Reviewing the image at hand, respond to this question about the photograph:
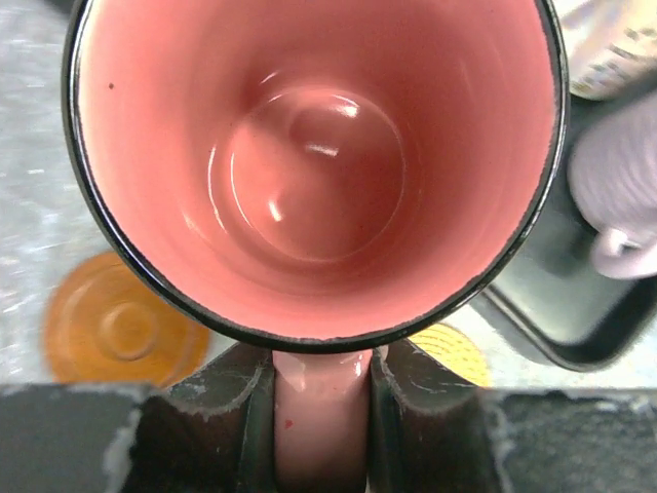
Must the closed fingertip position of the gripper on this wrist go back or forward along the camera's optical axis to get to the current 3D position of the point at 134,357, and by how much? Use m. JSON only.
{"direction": "forward", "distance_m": 0.144}

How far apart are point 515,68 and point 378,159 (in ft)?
0.204

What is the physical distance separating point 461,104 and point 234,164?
0.225ft

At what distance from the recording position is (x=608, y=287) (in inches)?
12.65

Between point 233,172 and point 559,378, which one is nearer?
point 233,172

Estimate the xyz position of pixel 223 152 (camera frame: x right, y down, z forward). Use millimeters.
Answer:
(-32, -28, 133)

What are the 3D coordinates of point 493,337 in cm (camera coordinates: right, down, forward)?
(11.7, 6.4, 31.3)

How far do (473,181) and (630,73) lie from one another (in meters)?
0.268

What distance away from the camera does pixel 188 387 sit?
0.070m

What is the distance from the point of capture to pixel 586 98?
0.337 m

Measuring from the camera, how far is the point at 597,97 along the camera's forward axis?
326 millimetres

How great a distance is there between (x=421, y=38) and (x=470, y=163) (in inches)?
1.30

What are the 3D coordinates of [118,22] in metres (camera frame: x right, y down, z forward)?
(-0.039, -0.042, 0.083)

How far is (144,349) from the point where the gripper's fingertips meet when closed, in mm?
196

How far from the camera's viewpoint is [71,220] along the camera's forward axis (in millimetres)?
309

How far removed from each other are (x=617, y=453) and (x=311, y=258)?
0.118m

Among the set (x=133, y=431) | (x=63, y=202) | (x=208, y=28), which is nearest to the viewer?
(x=133, y=431)

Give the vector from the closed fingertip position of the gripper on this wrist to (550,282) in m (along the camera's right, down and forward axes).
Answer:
(0.162, 0.007, 0.170)

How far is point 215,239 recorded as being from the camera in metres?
0.116

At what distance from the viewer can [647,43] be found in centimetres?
25.8

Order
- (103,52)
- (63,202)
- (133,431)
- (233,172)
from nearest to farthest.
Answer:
(133,431) < (103,52) < (233,172) < (63,202)

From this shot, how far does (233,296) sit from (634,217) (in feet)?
0.930

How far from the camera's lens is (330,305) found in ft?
0.316

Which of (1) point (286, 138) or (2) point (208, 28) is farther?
(1) point (286, 138)

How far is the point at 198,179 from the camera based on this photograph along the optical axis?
0.121 m

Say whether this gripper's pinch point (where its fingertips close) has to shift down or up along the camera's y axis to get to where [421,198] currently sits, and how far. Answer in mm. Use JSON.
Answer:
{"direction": "up", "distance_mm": 33}
